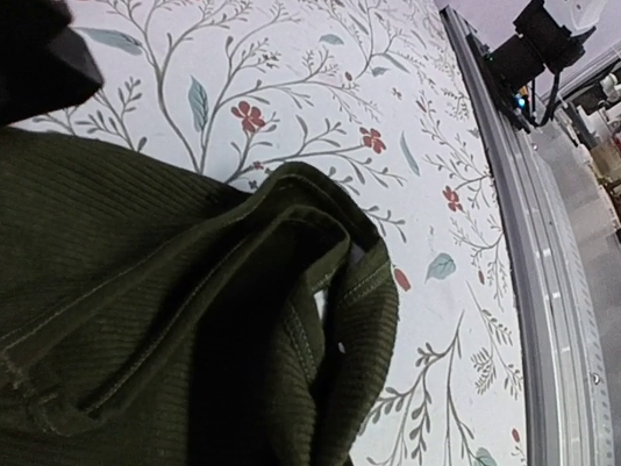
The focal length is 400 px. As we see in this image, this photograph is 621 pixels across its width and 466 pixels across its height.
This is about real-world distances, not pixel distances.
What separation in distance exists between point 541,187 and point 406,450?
0.338 meters

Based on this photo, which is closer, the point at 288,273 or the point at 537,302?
the point at 288,273

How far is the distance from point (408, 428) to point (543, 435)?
0.143m

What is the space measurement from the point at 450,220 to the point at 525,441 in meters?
0.128

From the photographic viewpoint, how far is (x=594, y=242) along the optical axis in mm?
444

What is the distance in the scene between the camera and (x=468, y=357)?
0.165 m

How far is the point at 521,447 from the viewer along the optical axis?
162 millimetres

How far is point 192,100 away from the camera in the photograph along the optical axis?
140 mm

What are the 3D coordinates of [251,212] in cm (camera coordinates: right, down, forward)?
(-1.6, -0.6, 10.9)

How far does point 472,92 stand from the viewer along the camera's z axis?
37.6 centimetres

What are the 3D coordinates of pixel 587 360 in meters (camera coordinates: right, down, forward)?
(0.224, 0.101, 0.255)

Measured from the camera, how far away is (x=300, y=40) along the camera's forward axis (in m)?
0.209

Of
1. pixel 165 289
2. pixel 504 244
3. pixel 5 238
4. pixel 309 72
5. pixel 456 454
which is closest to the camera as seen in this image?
pixel 5 238

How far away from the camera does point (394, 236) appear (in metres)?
0.172

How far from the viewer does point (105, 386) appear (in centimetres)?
7.1

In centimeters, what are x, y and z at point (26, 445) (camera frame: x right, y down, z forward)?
(-5.9, 4.4, 6.0)

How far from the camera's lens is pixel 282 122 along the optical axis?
164 millimetres

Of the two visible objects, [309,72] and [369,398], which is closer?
[369,398]

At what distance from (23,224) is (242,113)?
99 mm

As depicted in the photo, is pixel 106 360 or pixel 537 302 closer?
pixel 106 360

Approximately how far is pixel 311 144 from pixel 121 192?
94 millimetres

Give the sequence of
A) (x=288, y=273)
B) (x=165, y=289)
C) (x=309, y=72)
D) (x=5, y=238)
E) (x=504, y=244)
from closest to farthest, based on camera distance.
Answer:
(x=5, y=238), (x=165, y=289), (x=288, y=273), (x=309, y=72), (x=504, y=244)

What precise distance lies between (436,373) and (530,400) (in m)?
0.128
